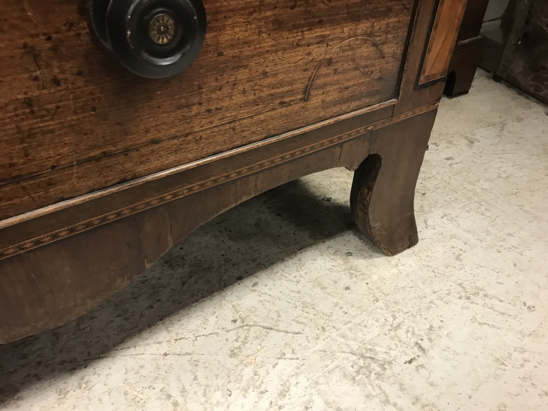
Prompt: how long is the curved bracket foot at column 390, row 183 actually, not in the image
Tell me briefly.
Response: 0.135 m.

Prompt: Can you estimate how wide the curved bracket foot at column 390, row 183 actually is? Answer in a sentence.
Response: I'd estimate 0.063 m.

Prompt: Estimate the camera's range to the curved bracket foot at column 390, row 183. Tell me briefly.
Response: Depth: 0.634 m.

